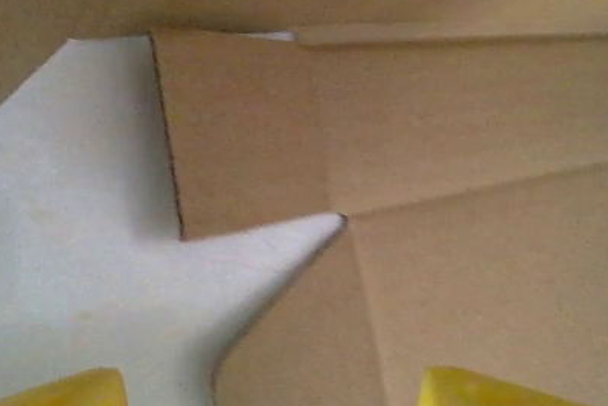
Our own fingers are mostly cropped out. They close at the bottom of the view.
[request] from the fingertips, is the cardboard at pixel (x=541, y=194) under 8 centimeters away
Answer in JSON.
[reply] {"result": false}
